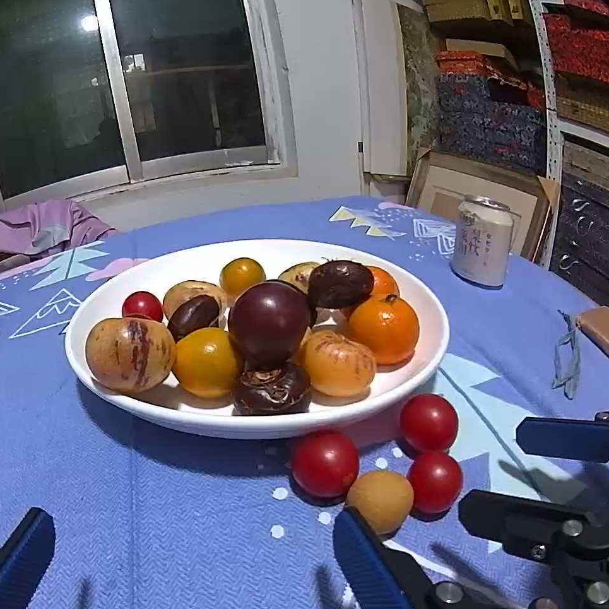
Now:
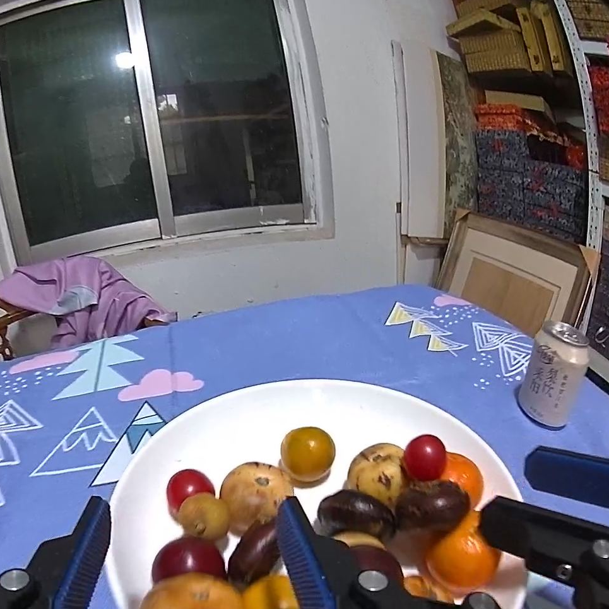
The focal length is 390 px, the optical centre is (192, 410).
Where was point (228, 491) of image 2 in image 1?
[170, 297]
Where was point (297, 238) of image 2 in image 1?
[261, 177]
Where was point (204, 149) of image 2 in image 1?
[169, 99]
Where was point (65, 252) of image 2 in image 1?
[37, 199]
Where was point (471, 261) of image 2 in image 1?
[433, 195]
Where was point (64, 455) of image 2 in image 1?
[37, 321]
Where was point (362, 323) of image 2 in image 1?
[308, 221]
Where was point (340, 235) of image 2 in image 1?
[303, 173]
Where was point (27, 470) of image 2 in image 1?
[5, 336]
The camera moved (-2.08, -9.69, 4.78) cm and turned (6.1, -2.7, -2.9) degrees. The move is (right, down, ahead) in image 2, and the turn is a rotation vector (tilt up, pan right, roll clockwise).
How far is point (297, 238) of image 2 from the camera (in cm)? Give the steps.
In image 1: (261, 177)
Lens distortion: too large to triangulate
Depth ≈ 123.4 cm
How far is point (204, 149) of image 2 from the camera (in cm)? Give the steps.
In image 1: (169, 99)
Lens distortion: too large to triangulate
Depth ≈ 113.5 cm
